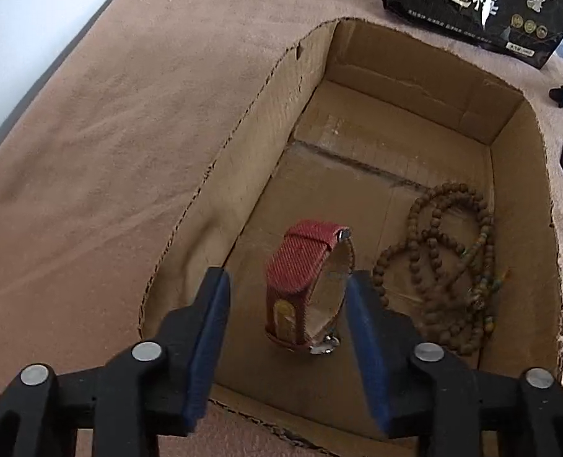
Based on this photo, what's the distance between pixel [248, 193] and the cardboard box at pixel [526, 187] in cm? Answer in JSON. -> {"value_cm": 17.7}
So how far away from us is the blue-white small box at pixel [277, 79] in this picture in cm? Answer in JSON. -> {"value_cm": null}
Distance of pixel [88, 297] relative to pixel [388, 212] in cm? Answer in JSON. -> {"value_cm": 18.4}
